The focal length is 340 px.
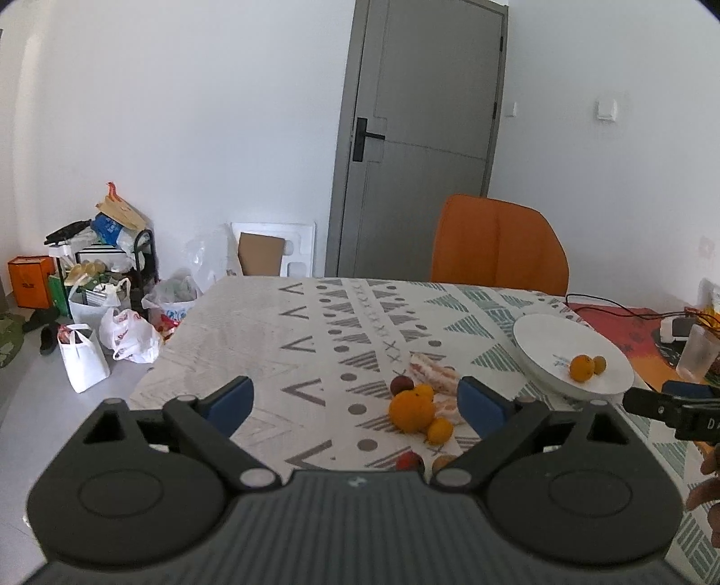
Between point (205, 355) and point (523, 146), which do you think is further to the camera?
point (523, 146)

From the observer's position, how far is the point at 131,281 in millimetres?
1472

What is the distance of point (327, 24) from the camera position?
1.271 m

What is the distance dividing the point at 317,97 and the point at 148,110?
3.025ft

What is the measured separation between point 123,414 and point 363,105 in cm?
175.4

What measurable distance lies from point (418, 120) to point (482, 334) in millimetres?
1483

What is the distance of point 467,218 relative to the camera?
0.861 meters

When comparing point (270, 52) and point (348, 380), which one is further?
point (270, 52)

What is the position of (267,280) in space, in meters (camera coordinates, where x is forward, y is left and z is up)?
(0.580, 0.161, 0.038)

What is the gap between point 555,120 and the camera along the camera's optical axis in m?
1.146

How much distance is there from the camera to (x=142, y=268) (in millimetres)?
1517

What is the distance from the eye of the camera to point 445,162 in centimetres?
168.4

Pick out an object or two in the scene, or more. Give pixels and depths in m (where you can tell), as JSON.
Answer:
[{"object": "translucent cup", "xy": [697, 355]}, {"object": "dark red fruit", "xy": [401, 384], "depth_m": 0.343}]

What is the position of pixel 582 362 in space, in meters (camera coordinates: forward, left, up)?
(0.375, -0.306, -0.082)

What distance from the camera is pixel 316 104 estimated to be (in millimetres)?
1467

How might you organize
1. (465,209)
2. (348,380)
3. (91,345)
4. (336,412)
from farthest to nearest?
(91,345), (465,209), (348,380), (336,412)

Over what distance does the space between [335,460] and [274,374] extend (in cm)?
12.8

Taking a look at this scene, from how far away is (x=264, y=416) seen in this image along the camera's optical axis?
0.294 m
